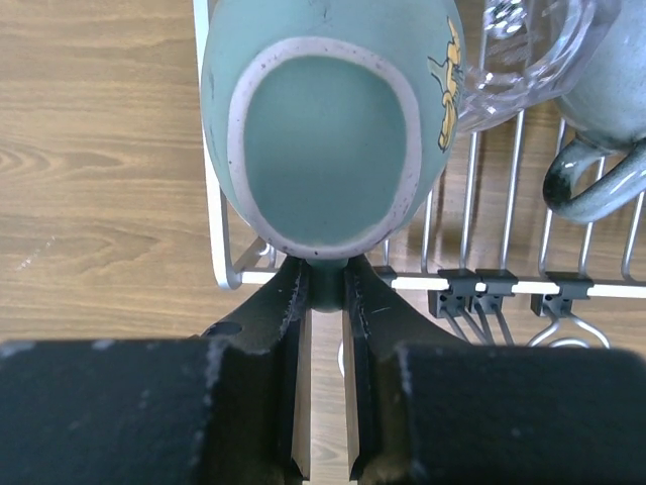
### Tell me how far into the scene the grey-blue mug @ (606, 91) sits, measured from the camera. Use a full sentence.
The grey-blue mug @ (606, 91) sits 14.5cm from the camera.

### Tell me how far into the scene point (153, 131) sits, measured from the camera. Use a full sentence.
Point (153, 131) sits 29.0cm from the camera.

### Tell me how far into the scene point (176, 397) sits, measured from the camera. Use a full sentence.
Point (176, 397) sits 3.2cm from the camera.

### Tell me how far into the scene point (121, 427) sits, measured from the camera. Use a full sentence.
Point (121, 427) sits 3.1cm from the camera.

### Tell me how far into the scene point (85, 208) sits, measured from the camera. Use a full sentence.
Point (85, 208) sits 30.4cm from the camera.

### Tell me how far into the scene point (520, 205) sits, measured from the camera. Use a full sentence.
Point (520, 205) sits 26.8cm from the camera.

